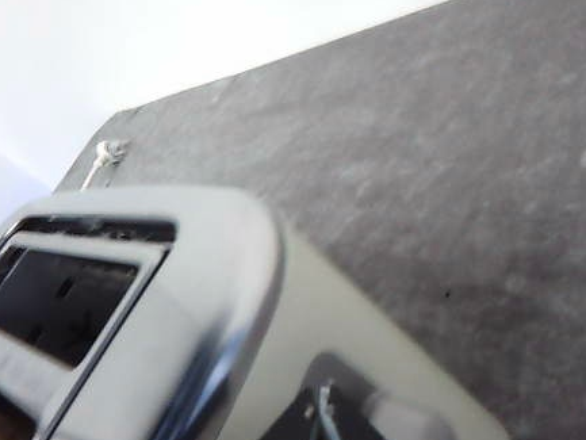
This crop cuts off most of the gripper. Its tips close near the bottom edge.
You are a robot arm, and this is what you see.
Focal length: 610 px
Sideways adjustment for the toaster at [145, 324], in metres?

left by 0.049

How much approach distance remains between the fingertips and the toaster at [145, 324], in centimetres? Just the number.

4.7

